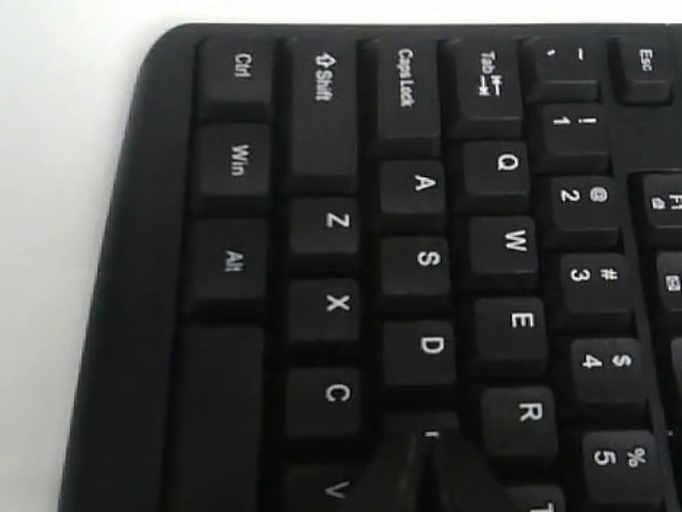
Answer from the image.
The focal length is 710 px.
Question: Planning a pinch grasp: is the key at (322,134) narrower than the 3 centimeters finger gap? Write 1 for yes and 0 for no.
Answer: 1

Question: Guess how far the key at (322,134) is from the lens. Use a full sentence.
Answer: The photo places the key at (322,134) at a depth of 15.8 centimeters.

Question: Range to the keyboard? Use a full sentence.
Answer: In camera coordinates, the keyboard has a depth of 15.3 centimeters.

